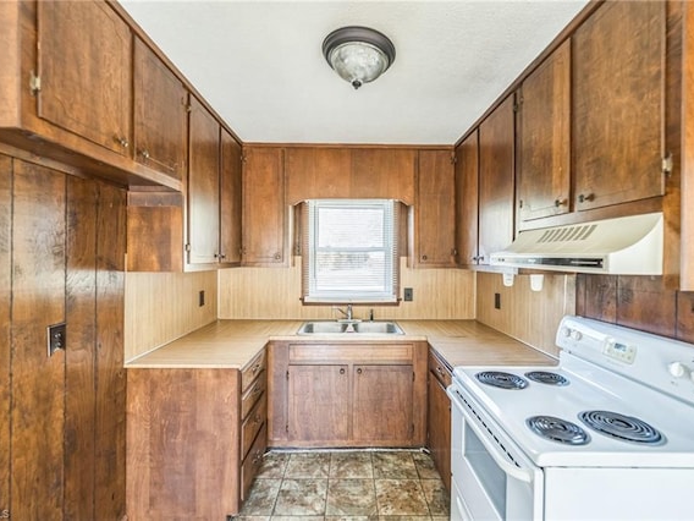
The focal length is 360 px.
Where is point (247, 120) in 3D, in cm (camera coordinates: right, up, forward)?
(-68, 95, 245)

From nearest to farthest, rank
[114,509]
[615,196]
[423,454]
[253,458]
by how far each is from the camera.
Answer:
[615,196] < [114,509] < [253,458] < [423,454]

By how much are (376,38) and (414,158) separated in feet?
5.14

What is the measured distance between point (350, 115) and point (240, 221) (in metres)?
1.23

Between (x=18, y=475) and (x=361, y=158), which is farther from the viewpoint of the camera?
(x=361, y=158)

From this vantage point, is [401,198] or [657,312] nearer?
[657,312]

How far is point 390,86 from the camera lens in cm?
190

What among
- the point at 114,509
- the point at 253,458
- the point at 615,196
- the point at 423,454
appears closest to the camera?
the point at 615,196

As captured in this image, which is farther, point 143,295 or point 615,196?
point 143,295

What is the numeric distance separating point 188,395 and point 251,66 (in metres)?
1.69

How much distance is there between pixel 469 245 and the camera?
8.61ft

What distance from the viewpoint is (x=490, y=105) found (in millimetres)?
2161

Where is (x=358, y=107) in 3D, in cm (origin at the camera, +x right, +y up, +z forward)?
(7, 93, 218)

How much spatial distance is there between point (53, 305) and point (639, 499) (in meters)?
2.09

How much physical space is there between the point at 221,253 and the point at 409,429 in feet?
6.08

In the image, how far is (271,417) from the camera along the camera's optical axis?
2642 millimetres

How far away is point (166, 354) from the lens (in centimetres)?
209

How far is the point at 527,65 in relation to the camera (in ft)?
5.63

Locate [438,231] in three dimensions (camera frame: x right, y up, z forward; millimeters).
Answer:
(753, 236, 2974)

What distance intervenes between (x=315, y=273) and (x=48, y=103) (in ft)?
7.84

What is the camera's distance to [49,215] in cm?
138

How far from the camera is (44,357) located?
4.49 feet

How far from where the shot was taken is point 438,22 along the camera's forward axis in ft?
4.56
